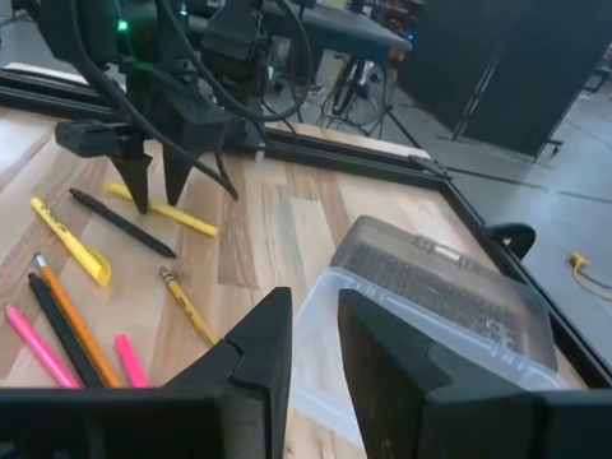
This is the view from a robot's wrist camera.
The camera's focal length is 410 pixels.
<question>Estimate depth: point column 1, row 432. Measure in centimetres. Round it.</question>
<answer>3 cm.</answer>
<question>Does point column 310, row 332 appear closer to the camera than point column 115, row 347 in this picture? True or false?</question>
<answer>False.</answer>
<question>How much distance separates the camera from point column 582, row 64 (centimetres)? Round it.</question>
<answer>355 cm.</answer>
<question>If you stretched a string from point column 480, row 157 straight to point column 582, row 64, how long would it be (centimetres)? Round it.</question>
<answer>105 cm.</answer>
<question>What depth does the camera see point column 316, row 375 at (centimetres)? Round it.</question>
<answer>32 cm.</answer>
